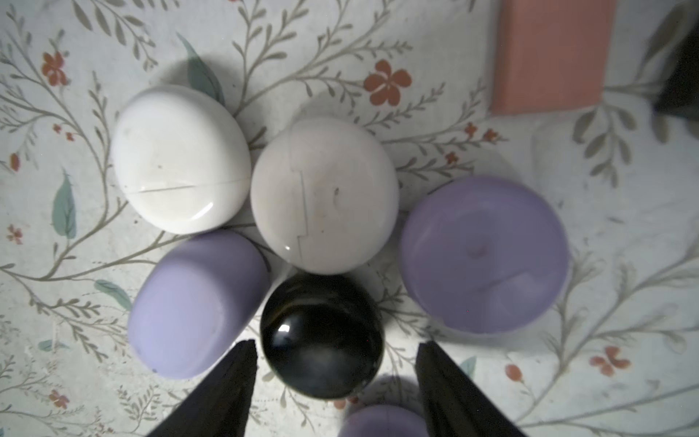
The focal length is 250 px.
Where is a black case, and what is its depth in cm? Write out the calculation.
Position in the image: (321, 337)
Endpoints: (261, 332), (383, 341)
Apparent span = √((383 - 261)² + (341 - 332)²) = 122 px
Real span ≈ 4.6 cm
Distance = focal length · real span / apparent span = 250 · 4.6 / 122 = 9.4 cm
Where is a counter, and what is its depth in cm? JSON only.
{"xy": [76, 340], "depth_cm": 13.8}
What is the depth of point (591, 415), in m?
0.098
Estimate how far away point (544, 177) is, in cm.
8.2
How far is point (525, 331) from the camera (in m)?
0.095
